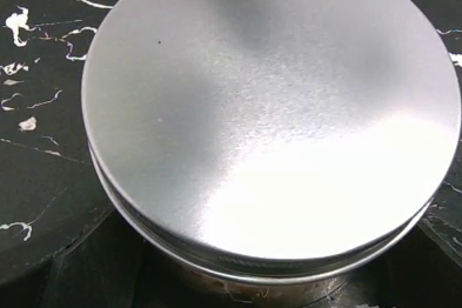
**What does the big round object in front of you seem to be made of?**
Shiny silver metal

**Is the separation between the round tin at 270,106 and the tool tip below 10 cm? True or false?**
true

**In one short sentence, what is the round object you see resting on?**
It is on a black surface with white, marble-like veins.

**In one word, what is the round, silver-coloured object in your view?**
Tin

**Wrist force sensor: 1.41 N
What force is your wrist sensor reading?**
1.41 N

